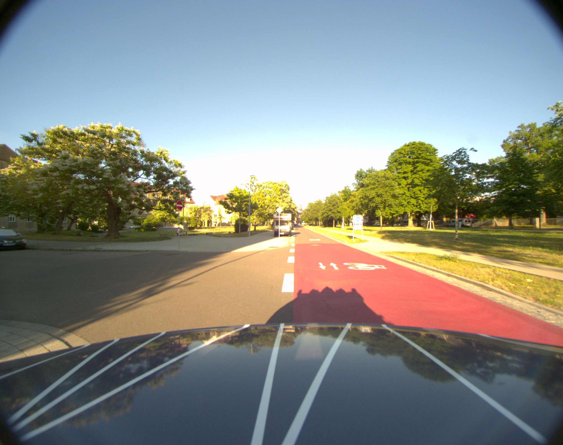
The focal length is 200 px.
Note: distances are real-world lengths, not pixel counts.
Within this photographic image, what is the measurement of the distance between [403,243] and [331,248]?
5.54m

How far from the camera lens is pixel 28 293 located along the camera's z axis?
4885 millimetres

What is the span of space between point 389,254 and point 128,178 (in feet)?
65.1

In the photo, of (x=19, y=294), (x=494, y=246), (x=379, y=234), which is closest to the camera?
(x=19, y=294)

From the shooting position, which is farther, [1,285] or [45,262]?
[45,262]

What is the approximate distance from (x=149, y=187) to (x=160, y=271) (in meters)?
15.4

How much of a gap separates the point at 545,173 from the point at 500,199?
1344cm

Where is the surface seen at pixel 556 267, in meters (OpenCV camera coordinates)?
(8.73, 1.36, 6.29)

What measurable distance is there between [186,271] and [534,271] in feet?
35.8

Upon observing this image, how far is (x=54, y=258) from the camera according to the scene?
9894 millimetres

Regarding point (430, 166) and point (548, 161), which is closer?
point (548, 161)

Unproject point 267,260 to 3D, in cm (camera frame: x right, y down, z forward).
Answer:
(-67, 159, 881)

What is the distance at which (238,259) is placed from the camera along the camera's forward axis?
9133mm

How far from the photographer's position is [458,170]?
12.9m

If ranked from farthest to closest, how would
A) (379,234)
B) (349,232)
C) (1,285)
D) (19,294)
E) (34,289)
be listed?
(349,232)
(379,234)
(1,285)
(34,289)
(19,294)

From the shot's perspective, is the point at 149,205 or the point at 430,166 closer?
the point at 149,205

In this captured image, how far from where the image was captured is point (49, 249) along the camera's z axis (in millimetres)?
13039

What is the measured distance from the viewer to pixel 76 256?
34.8 ft

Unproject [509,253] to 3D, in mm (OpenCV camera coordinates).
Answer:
(9796, 1217, 8534)

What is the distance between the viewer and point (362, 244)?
14.9 m

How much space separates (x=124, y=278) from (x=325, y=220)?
6124 cm

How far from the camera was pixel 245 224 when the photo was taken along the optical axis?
118ft

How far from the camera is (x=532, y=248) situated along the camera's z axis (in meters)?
9.47
